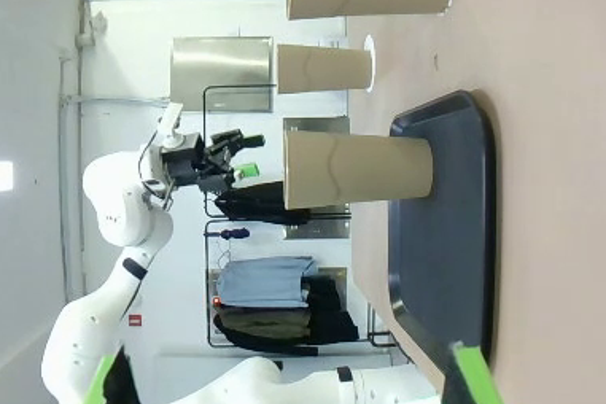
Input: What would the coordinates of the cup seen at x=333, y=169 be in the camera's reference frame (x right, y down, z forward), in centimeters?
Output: (4.8, -3.4, 58.3)
